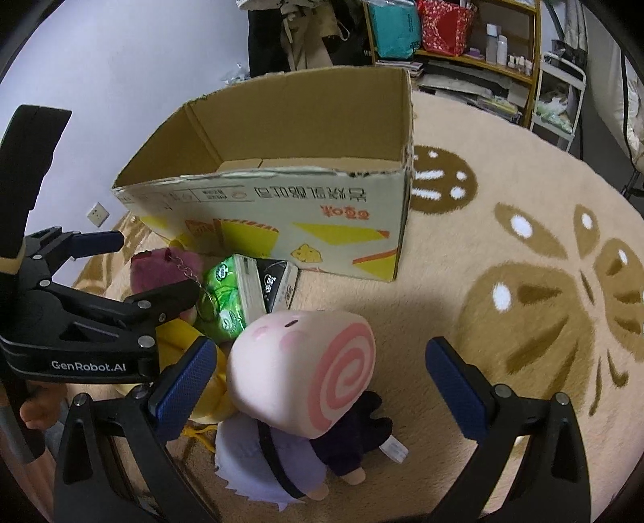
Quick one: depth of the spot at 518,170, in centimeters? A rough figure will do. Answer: 22
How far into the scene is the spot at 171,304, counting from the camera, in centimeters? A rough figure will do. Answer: 11
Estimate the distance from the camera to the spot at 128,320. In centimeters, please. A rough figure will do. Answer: 8
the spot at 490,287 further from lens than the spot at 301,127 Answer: No
